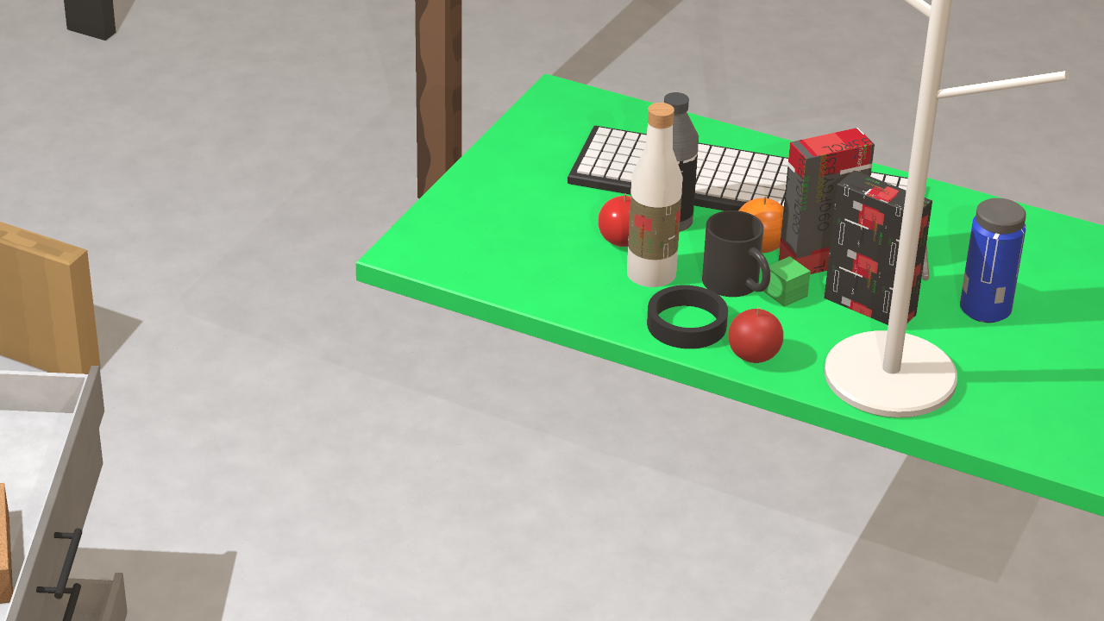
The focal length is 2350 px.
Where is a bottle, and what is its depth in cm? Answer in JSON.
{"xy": [655, 204], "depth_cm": 275.2}
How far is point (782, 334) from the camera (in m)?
2.688
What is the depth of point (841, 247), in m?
2.757
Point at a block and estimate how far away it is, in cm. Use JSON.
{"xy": [787, 281], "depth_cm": 277.5}
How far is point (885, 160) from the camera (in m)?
4.796
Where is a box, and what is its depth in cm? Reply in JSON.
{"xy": [870, 247], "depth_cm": 272.9}
